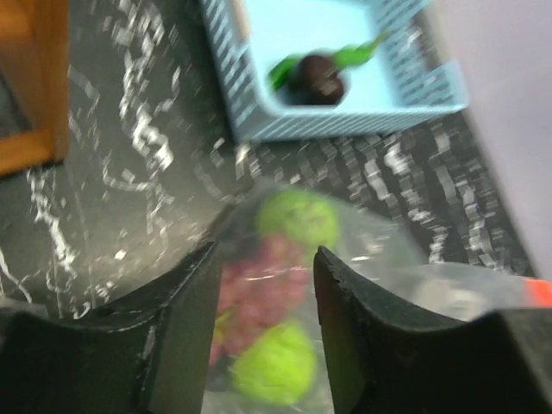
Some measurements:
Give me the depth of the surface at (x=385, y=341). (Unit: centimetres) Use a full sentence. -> The z-distance from the camera to the surface at (x=385, y=341) is 5.8 cm.
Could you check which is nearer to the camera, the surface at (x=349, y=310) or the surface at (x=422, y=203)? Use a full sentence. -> Measured from the camera, the closer of the surface at (x=349, y=310) and the surface at (x=422, y=203) is the surface at (x=349, y=310).
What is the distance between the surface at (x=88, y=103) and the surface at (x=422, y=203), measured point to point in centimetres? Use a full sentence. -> Going straight from the surface at (x=88, y=103) to the surface at (x=422, y=203) covers 41.6 cm.
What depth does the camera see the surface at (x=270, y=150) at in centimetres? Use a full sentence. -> In this image, the depth of the surface at (x=270, y=150) is roughly 35.6 cm.
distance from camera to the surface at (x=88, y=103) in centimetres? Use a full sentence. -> The z-distance from the camera to the surface at (x=88, y=103) is 27.4 cm.
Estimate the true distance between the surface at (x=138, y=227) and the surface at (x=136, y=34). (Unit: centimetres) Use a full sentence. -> Taking depth into account, the surface at (x=138, y=227) and the surface at (x=136, y=34) are 18.0 cm apart.
